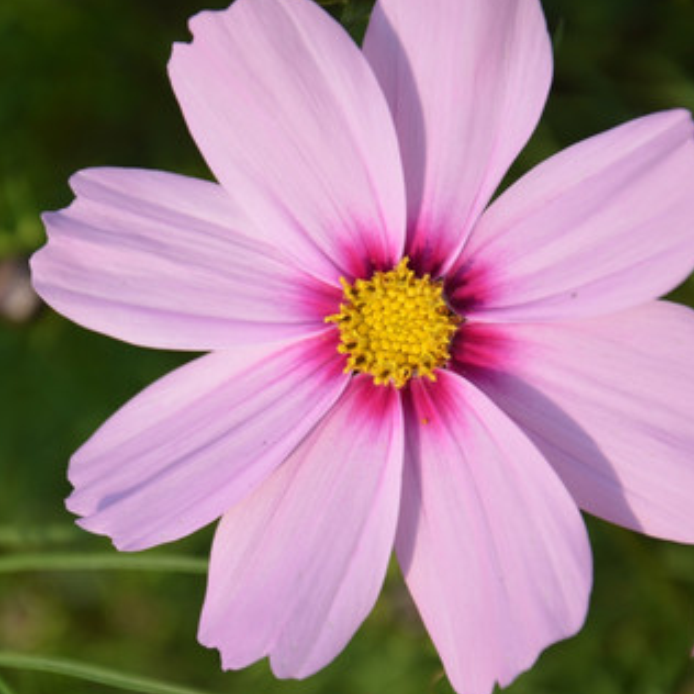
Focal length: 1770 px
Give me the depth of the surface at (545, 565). Approximately 18.5 cm.
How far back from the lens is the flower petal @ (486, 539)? 18.9 cm or so.
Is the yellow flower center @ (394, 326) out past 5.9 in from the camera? Yes
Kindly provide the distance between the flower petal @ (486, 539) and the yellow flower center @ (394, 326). Best guess: 2.6 cm.
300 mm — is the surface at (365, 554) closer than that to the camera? Yes
